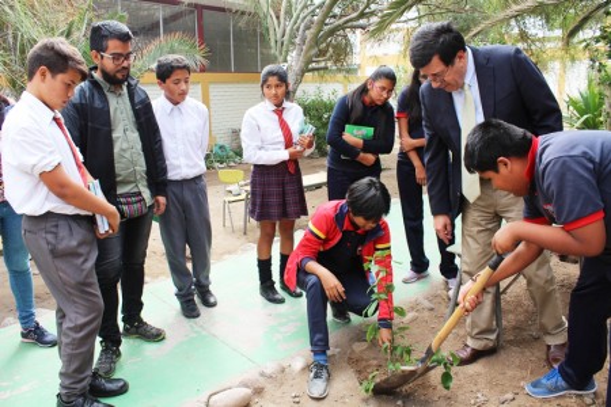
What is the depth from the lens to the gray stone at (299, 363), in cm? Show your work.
Edge pixels: (289, 364), (307, 364)
Real span across the view: about 10.1 cm
Span in the image = 307 - 289 = 18 px
Focal length: about 530 px
Distance from the camera = focal length * real span / span in the image = 530 * 10.1 / 18 = 297.4 cm
